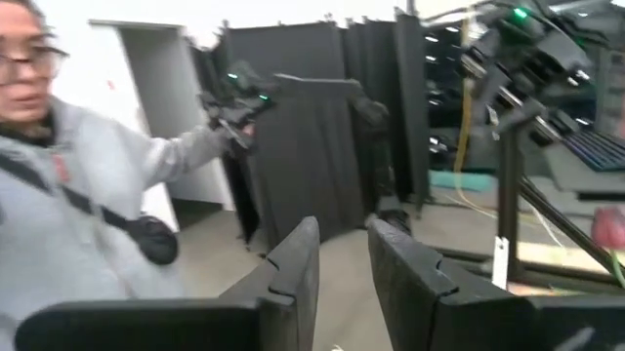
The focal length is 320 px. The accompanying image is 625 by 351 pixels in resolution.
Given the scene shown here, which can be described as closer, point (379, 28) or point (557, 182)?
point (557, 182)

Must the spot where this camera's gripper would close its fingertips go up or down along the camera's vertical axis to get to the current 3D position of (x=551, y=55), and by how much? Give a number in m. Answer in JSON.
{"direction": "up", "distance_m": 0.168}

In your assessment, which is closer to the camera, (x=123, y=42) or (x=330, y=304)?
(x=330, y=304)

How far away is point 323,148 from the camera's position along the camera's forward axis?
2.472 m

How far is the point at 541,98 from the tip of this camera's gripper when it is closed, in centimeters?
44.6

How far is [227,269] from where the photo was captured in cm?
249.3

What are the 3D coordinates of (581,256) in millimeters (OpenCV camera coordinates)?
(603, 188, 713)

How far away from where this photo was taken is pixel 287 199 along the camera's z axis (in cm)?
239.4

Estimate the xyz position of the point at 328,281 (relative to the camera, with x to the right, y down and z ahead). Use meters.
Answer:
(0.070, 0.723, 2.135)

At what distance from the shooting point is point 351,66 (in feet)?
8.353

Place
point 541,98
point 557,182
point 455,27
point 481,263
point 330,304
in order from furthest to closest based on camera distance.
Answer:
point 455,27, point 330,304, point 557,182, point 481,263, point 541,98

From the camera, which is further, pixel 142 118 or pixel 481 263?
pixel 142 118

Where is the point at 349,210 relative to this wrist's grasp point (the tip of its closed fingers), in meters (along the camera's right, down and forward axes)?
(0.254, 0.284, 2.603)

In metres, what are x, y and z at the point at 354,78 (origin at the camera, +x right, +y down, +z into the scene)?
(0.299, -0.789, 2.569)

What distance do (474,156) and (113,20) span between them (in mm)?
3574

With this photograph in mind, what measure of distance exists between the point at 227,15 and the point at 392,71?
5.275ft

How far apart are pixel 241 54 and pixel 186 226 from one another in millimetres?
2177

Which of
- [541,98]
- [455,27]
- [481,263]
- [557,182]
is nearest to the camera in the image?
[541,98]

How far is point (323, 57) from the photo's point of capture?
2.364 metres

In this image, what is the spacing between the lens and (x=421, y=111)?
2.684m

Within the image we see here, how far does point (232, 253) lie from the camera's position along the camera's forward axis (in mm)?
2721

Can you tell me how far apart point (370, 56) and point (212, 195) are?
7.982ft

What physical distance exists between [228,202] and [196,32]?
186.0 centimetres

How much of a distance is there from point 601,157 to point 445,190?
2.243 m

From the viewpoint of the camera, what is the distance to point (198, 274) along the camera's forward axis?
248.4cm

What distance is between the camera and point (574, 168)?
1.071 metres

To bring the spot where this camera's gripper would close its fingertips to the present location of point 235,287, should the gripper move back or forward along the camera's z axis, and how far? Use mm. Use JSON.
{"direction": "back", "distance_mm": 47}
